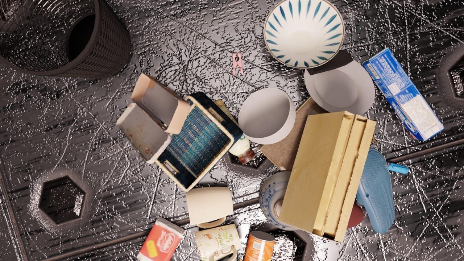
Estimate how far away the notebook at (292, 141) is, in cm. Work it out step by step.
Edge pixels: (321, 107), (272, 162)
Actual span ≈ 17.7 cm
Apparent span = √((321 - 272)² + (162 - 107)²) = 74 px
Focal length ≈ 330 px
Depth = focal length · actual span / apparent span = 330 · 17.7 / 74 = 78.9 cm
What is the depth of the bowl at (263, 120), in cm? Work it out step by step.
Edge pixels: (238, 117), (295, 117)
Actual span ≈ 13.3 cm
Apparent span = 295 - 238 = 57 px
Depth = focal length · actual span / apparent span = 330 · 13.3 / 57 = 77.0 cm
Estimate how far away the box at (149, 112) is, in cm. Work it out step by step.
Edge pixels: (173, 91), (134, 147)
Actual span ≈ 15.2 cm
Apparent span = √((173 - 134)² + (147 - 91)²) = 68 px
Depth = focal length · actual span / apparent span = 330 · 15.2 / 68 = 73.8 cm
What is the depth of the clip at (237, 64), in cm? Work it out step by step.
Edge pixels: (233, 52), (235, 75)
Actual span ≈ 5.6 cm
Apparent span = √((235 - 233)² + (75 - 52)²) = 23 px
Depth = focal length · actual span / apparent span = 330 · 5.6 / 23 = 80.3 cm
